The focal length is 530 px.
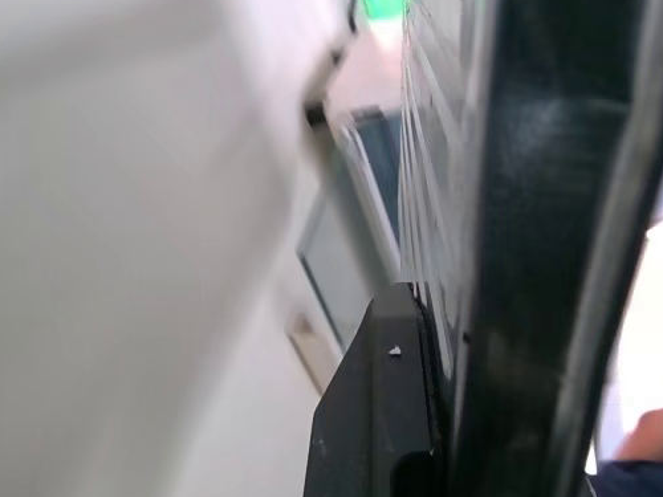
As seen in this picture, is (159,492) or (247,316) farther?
(247,316)

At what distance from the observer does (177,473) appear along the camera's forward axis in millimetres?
178

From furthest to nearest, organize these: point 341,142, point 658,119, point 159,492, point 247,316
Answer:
point 341,142 → point 247,316 → point 159,492 → point 658,119

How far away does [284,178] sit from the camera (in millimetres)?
305

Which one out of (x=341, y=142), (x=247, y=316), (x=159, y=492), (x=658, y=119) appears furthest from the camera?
(x=341, y=142)

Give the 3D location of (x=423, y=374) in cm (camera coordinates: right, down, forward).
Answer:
(1.2, 1.6, 6.7)

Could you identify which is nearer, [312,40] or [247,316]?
[247,316]

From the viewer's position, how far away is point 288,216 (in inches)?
11.78

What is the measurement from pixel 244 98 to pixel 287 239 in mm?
77

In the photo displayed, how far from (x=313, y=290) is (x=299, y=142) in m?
0.097

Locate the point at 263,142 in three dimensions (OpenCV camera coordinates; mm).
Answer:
(-36, -57, 286)

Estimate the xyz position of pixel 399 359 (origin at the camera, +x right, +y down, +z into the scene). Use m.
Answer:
(0.009, 0.015, 0.070)

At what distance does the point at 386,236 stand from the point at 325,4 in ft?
0.711

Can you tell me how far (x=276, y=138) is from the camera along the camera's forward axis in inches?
11.93

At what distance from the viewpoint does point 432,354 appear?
70mm

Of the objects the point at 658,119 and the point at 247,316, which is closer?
the point at 658,119

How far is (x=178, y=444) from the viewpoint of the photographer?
0.181 metres

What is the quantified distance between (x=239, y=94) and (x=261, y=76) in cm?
3.9

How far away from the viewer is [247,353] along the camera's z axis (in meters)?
0.231

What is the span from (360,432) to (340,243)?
1.048ft

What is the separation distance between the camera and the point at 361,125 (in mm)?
353

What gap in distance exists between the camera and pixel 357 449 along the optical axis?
2.43 inches

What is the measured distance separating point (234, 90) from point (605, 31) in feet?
0.797
